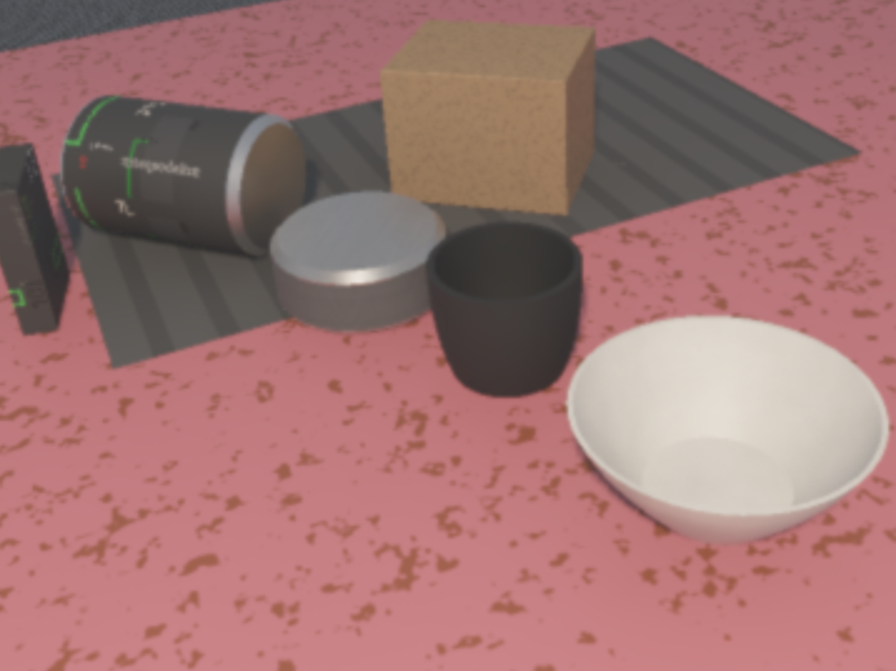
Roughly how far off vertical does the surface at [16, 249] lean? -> Around 0°
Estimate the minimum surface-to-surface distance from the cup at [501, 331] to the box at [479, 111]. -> Around 4in
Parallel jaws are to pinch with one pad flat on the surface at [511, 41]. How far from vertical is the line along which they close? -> Around 0°
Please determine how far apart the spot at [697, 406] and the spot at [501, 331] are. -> Around 3in
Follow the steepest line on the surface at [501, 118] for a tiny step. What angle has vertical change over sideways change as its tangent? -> Around 90°
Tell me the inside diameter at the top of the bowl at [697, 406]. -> Around 4in
